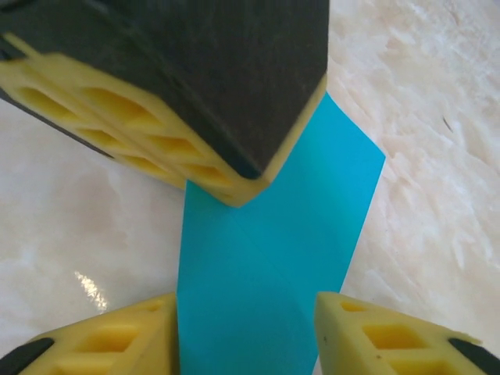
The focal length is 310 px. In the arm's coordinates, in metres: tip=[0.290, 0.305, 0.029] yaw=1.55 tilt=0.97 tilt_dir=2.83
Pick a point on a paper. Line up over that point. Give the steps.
Paper: at (258, 261)
Going straight down, the gripper lands at: (242, 309)
Gap right in the picture ≈ 0.006 m
Gap up in the picture ≈ 0.016 m
Picture right, in the arm's axes = (cos(yaw), sin(yaw)) = (cos(1.55), sin(1.55)) = (0.021, 1.000)
Picture up, in the arm's axes = (-sin(yaw), cos(yaw)) = (-1.000, 0.021)
Move = gap right · picture right + gap up · picture up = 0.006 · (0.021, 1.000) + 0.016 · (-1.000, 0.021) = (-0.016, 0.006) m
New position = tip + move = (0.290, 0.305) + (-0.016, 0.006) = (0.274, 0.311) m
Distance to move = √((-0.016)² + 0.006²) = 0.017 m
Lined up before moving (within 0.02 m)? 0.017 < 0.02, so yes
